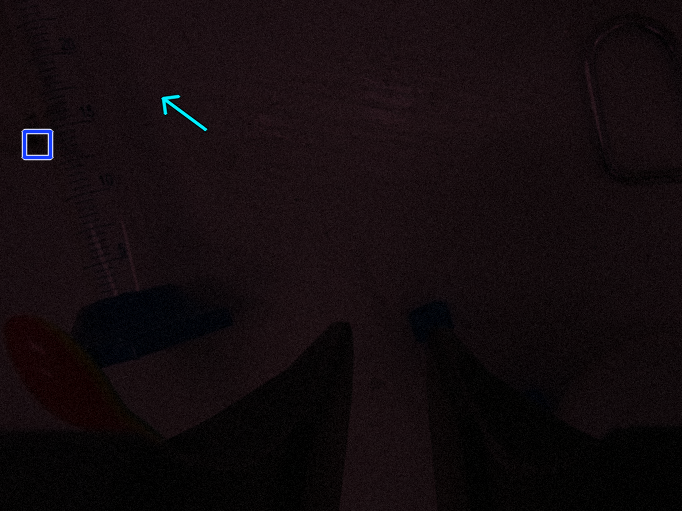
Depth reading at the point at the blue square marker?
Approx. 201 millimetres.
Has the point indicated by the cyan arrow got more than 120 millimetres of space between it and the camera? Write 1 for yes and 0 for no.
1
